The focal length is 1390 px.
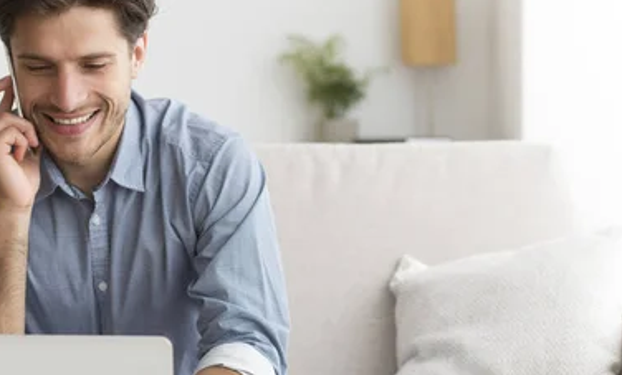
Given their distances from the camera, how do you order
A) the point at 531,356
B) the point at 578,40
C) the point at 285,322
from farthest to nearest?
the point at 578,40 → the point at 531,356 → the point at 285,322

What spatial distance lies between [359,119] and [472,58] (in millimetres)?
389

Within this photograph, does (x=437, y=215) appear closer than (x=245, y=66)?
Yes

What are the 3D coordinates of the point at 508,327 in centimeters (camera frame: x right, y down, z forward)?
(35, 25, 244)

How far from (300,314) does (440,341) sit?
30 cm

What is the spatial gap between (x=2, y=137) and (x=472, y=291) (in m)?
0.93

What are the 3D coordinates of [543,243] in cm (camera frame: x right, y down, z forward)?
(43, 10, 257)

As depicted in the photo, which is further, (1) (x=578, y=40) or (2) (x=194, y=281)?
(1) (x=578, y=40)

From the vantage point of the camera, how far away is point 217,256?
2007 millimetres

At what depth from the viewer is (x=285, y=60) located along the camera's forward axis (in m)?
4.25

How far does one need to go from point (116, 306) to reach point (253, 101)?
2.22 m

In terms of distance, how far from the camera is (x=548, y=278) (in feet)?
8.13

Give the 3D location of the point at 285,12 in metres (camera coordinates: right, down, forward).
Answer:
(-0.08, -0.53, 4.25)

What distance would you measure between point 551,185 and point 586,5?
100 centimetres

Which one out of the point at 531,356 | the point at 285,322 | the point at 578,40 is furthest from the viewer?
the point at 578,40

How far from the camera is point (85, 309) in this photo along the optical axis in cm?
212

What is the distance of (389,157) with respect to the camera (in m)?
2.78

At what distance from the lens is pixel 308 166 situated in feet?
9.00

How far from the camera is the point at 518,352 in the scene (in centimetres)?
241

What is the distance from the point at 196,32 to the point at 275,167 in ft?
5.24

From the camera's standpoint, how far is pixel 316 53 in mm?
4213

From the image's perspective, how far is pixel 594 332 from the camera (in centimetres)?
241

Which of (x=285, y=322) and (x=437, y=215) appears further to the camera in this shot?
(x=437, y=215)
